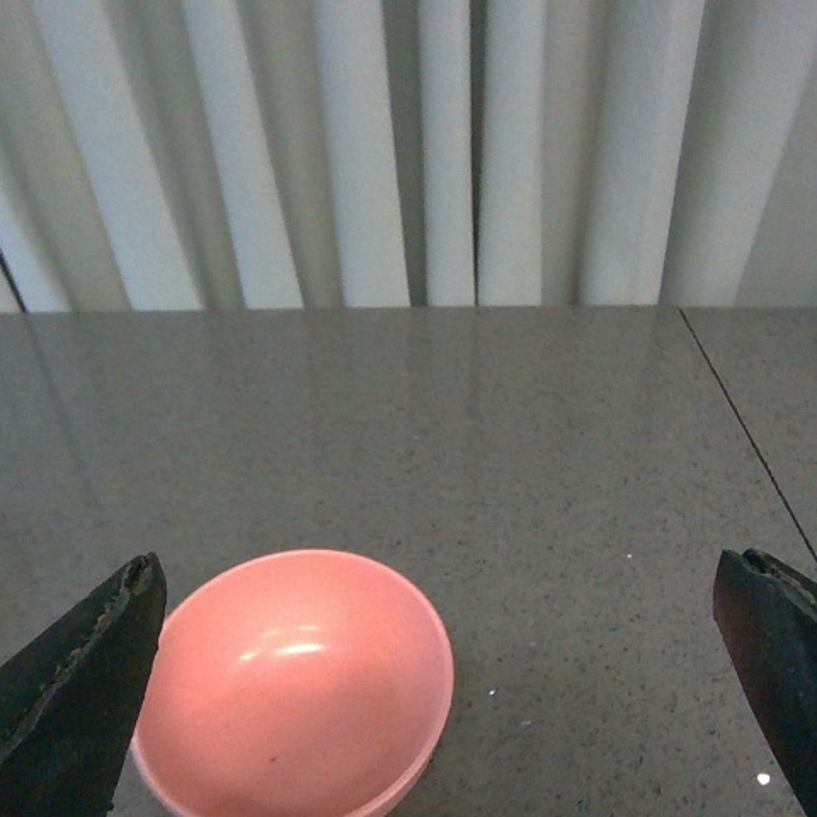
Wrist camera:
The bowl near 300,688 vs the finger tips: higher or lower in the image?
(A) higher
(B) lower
B
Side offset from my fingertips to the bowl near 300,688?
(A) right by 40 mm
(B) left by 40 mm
B
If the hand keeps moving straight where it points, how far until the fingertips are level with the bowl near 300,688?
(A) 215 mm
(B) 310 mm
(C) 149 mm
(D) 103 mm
C
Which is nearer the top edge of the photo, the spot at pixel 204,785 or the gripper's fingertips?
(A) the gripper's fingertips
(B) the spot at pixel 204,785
A
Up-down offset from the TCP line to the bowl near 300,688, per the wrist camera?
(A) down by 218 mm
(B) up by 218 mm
A
